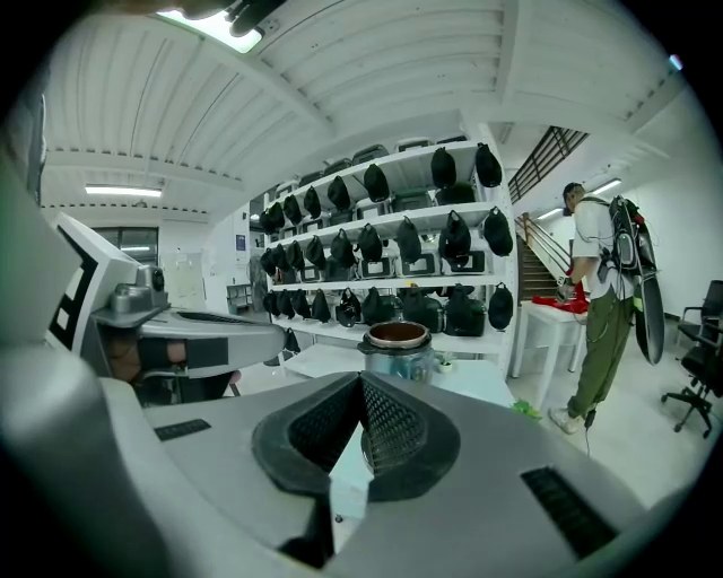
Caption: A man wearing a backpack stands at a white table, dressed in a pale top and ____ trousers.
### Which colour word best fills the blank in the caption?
Green

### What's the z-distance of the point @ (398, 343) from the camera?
The photo places the point @ (398, 343) at a depth of 0.51 m.

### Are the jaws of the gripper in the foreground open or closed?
The gripper looks partly open, with a gap between its jaws.

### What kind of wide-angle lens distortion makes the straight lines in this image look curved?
Fisheye

